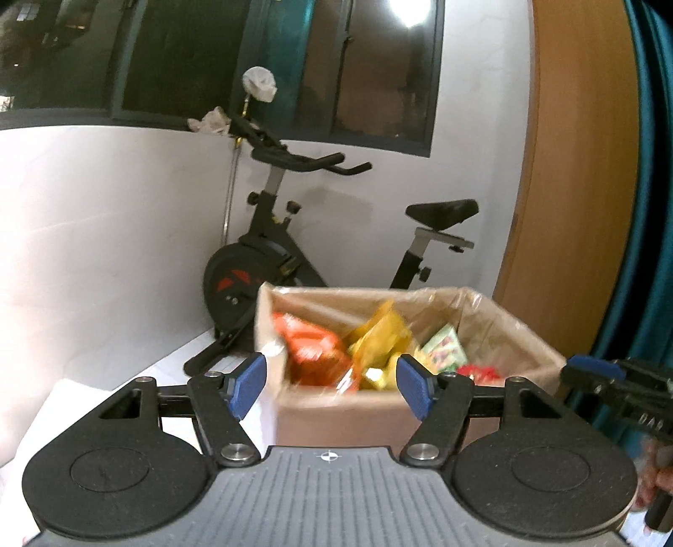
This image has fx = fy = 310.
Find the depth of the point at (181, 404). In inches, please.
The point at (181, 404) sits about 3.3 inches away.

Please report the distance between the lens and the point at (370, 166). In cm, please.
It's 114.7 centimetres away.

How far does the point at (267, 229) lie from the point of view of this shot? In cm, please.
Somewhere near 112.4 centimetres.

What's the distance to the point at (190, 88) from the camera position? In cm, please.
111.3 centimetres, roughly.

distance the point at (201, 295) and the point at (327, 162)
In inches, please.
approx 35.4 inches

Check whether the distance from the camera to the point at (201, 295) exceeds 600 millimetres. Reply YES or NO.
YES

